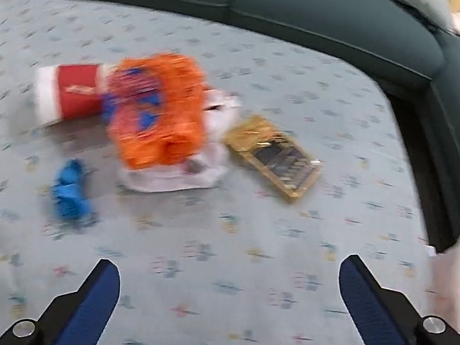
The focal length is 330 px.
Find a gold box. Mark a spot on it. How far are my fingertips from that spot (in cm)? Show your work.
Where the fingertips would meet: pixel (226, 255), depth ~ 13.1 cm
Gold box: pixel (273, 157), depth ~ 31.7 cm
Ahead = object depth - fingertip depth = 31.7 - 13.1 = 18.6 cm
Right of the fingertips ~ 4.6 cm
Down from the fingertips ~ -4.8 cm
Total distance = sqrt(ahead**2 + right**2 + down**2) = sqrt(18.6**2 + 4.6**2 + (-4.8)**2) = 19.8 cm
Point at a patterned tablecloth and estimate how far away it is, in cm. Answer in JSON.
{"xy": [226, 303], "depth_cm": 23.5}
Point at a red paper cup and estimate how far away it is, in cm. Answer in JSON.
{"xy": [69, 91], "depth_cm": 27.5}
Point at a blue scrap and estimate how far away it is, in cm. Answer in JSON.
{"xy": [71, 191], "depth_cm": 23.8}
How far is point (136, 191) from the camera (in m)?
0.272
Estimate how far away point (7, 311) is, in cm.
18.6
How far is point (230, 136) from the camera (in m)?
0.319
